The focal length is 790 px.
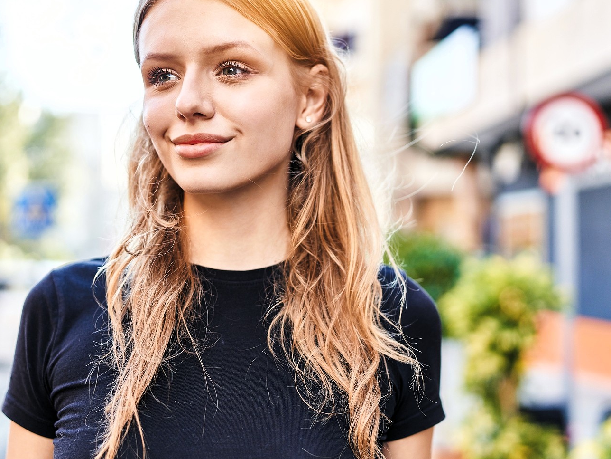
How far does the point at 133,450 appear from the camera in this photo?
1361 millimetres

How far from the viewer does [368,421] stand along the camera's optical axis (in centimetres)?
145

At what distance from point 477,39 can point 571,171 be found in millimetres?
11267

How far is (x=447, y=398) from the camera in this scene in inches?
265

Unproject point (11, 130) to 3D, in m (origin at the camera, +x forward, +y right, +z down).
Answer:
(32.27, -12.06, -4.03)

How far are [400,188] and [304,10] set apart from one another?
2.34ft

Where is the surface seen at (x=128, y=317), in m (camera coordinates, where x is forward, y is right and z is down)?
(1.53, -0.35, 0.17)

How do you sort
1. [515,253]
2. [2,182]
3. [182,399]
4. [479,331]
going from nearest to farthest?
1. [182,399]
2. [479,331]
3. [515,253]
4. [2,182]

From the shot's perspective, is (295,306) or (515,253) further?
(515,253)

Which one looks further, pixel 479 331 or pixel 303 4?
pixel 479 331

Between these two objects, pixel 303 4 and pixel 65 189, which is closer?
pixel 303 4

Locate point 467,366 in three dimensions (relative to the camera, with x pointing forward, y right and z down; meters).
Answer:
(4.64, 0.96, 0.81)

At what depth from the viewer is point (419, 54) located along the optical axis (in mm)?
21259

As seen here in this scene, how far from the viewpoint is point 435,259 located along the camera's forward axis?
12220 millimetres

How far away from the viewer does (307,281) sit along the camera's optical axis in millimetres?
1609

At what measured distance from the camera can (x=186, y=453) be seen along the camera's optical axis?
1355mm

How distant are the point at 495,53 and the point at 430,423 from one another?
13.8 meters

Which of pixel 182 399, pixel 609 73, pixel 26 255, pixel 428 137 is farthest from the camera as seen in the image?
pixel 26 255

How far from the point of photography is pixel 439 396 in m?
1.62

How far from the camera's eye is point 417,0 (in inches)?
912

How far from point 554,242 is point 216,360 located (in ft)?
41.9

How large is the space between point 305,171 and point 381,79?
85.9 feet

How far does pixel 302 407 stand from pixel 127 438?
0.32m
